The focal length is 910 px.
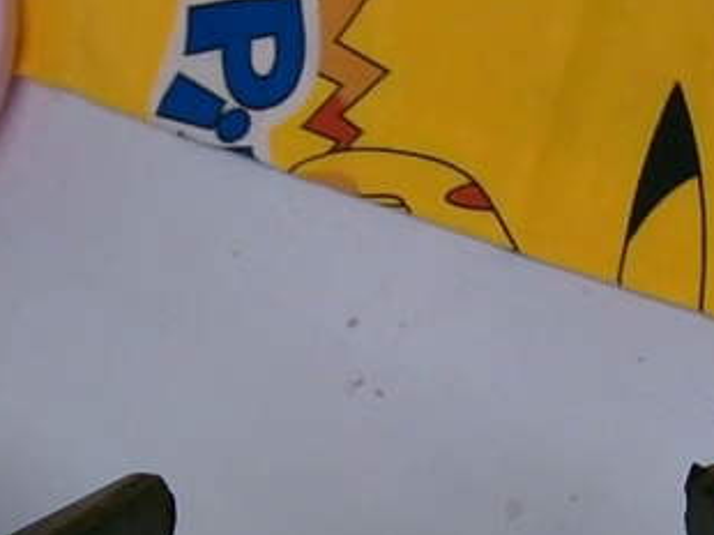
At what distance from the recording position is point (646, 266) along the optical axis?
1.134 feet

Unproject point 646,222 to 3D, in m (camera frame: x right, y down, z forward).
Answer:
(0.112, -0.018, 0.347)

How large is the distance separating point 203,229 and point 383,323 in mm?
105

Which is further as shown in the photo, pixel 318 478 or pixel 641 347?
pixel 318 478

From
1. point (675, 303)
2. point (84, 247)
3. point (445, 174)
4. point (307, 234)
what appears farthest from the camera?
point (84, 247)

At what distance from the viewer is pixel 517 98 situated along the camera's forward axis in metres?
0.373

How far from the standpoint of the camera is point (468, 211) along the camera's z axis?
0.382m

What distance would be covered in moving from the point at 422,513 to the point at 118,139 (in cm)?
23.7

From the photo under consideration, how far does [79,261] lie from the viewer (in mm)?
484

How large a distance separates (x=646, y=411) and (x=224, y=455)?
0.203 m

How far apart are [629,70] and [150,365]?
0.265 metres

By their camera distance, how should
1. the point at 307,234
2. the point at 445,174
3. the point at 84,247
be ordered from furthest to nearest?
the point at 84,247 → the point at 307,234 → the point at 445,174

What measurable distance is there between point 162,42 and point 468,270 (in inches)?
7.48

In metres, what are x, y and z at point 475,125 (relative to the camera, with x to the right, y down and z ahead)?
(0.050, -0.058, 0.382)

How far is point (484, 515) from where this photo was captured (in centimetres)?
37.6

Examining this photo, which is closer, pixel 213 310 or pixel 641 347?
pixel 641 347

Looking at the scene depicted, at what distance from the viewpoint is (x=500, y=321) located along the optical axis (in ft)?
1.233

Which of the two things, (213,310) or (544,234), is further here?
(213,310)

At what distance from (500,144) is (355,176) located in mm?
67

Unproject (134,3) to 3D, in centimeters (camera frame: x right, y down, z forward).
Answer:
(-10.5, -12.5, 46.6)

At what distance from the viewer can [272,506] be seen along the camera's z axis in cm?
42.6

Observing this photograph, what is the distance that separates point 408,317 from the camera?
0.396 metres

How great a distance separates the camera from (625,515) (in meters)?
0.348
